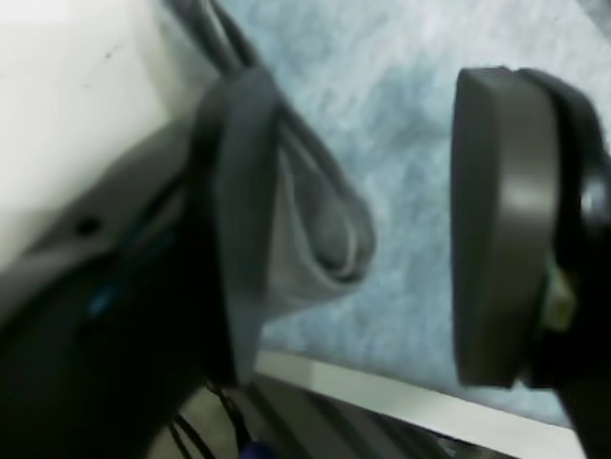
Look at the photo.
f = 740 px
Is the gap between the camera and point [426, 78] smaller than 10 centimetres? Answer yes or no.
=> no
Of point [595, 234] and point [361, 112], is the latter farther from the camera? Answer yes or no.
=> yes
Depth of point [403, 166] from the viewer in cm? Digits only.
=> 16.3
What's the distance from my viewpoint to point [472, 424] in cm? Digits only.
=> 21.0
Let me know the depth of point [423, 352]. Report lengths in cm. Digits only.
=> 18.4
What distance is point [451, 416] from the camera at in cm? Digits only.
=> 19.8
